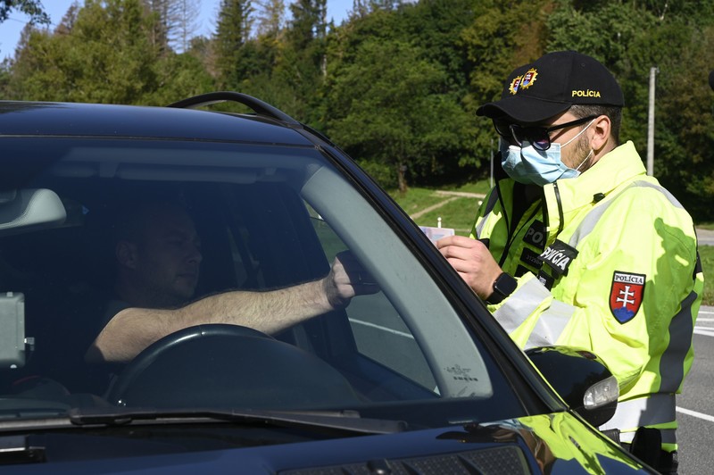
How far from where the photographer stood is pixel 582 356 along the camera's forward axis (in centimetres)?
207

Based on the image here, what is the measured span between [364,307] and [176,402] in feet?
1.98

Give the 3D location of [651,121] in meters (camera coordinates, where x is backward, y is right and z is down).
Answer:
(-34.34, 9.81, -3.85)

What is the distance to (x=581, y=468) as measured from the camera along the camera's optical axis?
5.41 feet

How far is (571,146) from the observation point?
3129mm

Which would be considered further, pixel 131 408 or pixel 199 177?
pixel 199 177

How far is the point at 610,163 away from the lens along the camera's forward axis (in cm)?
291

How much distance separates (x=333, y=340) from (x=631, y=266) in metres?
0.84

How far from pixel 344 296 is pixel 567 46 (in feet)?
222

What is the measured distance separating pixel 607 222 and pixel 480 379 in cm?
97

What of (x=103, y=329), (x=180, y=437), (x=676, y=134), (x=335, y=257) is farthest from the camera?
(x=676, y=134)

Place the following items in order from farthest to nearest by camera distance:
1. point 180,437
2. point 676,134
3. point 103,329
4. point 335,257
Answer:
point 676,134 > point 335,257 > point 103,329 > point 180,437

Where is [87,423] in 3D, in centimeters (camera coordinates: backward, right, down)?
(-161, -42, 29)

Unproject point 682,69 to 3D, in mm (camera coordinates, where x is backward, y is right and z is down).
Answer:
(-55594, 17559, -9080)

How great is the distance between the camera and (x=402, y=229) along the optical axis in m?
2.13

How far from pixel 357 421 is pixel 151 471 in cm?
37

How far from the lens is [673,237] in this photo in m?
2.70

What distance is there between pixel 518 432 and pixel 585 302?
1.02m

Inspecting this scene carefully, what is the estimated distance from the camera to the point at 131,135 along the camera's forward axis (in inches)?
85.7

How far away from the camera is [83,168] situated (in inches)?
82.0

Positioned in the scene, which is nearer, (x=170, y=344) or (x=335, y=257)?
(x=170, y=344)

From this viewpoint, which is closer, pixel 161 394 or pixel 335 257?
pixel 161 394

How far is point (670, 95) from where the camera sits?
182 feet
